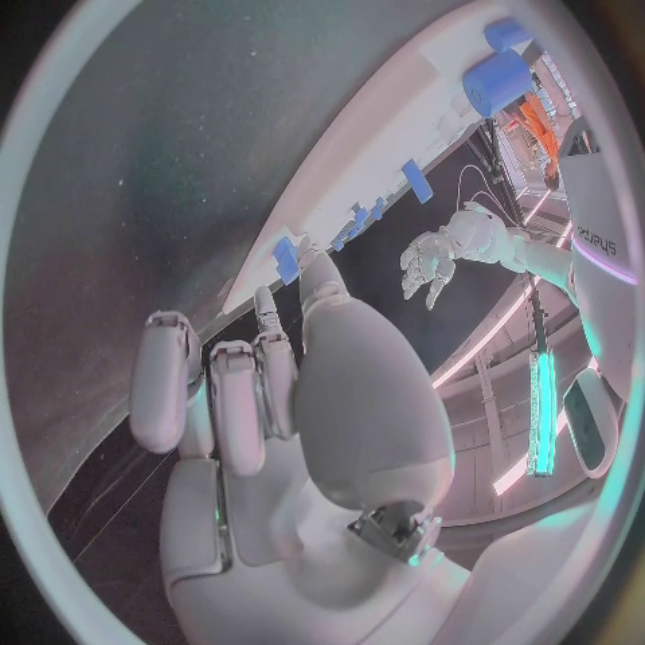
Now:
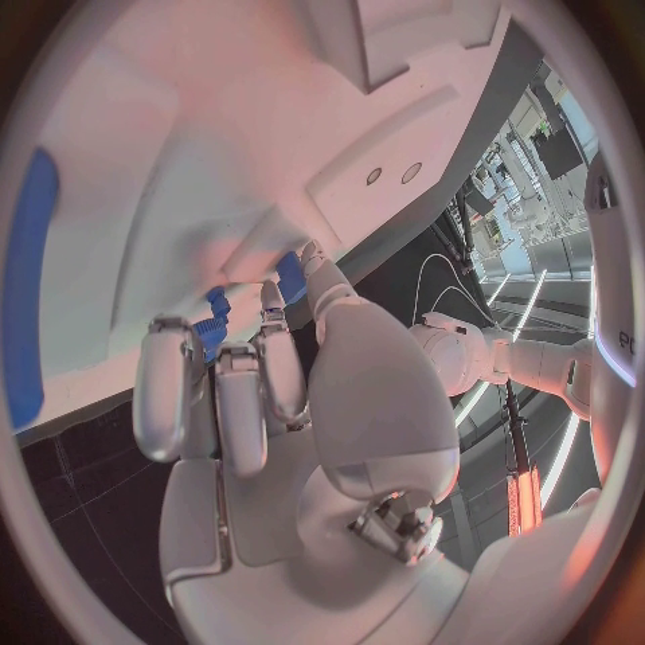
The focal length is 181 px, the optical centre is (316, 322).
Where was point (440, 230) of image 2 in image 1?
[473, 145]
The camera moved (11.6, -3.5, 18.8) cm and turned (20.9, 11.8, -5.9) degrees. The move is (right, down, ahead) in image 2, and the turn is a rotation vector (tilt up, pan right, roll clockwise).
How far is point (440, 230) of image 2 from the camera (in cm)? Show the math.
Match in image 1: (473, 145)
Lens distortion: too large to triangulate
Depth ≈ 56.7 cm
